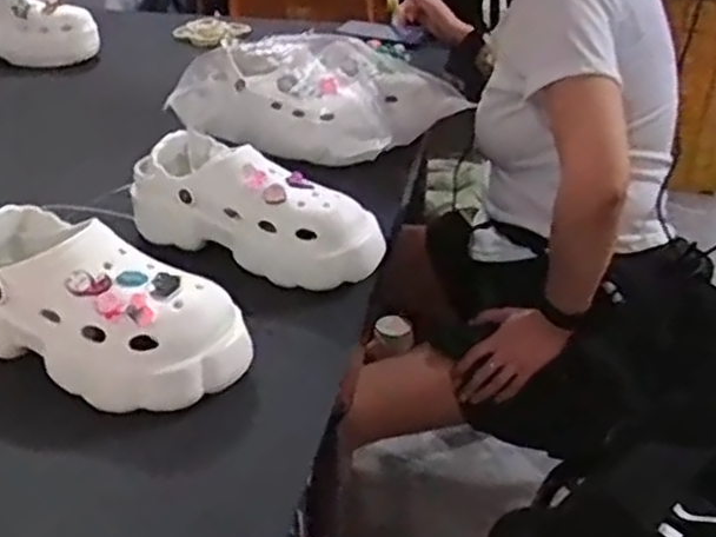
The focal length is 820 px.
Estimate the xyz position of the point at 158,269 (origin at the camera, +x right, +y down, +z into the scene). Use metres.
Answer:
(-0.157, 0.000, 0.650)

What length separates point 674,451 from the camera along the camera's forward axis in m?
1.07

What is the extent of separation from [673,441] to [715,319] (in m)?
0.19

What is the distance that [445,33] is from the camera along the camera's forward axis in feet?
4.74

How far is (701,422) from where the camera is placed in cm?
107.1

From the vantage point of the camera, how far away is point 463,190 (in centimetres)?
170.6

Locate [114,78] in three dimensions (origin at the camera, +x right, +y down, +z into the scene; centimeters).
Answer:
(-38.7, -30.3, 131.2)

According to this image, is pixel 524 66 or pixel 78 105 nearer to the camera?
pixel 524 66

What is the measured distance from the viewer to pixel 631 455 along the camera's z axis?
3.534 ft

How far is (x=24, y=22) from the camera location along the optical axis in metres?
1.28

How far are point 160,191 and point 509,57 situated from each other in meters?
0.51

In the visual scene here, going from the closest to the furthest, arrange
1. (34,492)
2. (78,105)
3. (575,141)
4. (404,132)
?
1. (34,492)
2. (575,141)
3. (404,132)
4. (78,105)

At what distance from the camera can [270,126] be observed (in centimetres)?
101.1

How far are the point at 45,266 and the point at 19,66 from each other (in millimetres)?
820

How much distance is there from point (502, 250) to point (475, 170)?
770 millimetres

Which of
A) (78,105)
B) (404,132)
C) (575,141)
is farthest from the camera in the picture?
(78,105)

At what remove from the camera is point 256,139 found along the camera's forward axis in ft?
3.36

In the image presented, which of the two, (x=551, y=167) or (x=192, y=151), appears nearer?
(x=192, y=151)

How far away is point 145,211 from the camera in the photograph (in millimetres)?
827

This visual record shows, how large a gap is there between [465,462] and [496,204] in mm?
660

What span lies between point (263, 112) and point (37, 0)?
1.680ft

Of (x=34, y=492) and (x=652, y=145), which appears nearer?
(x=34, y=492)

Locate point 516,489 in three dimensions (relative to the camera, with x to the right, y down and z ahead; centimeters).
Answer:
(30.7, 42.8, 158.7)
